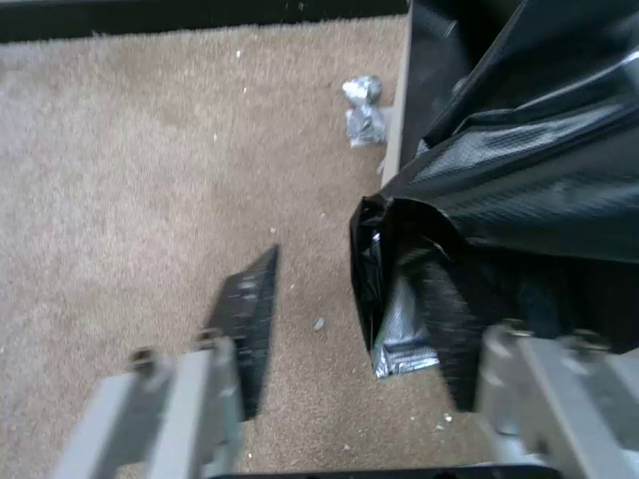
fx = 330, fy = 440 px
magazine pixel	magazine not visible
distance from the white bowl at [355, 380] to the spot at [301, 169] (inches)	white bowl not visible
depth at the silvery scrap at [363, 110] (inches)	19.9
